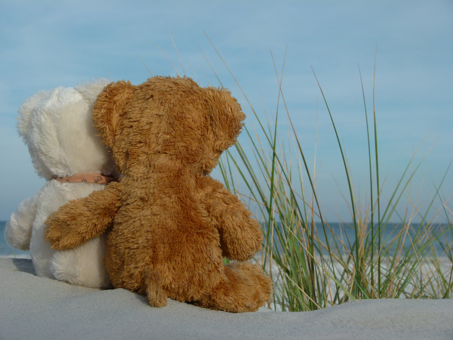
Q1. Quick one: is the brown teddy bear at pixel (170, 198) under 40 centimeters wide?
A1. yes

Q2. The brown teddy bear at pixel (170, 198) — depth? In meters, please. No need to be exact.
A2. roughly 0.50 meters

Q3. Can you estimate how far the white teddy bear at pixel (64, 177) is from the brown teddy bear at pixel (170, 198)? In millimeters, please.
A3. roughly 140 millimeters

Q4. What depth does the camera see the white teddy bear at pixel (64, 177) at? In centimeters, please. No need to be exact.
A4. roughly 56 centimeters

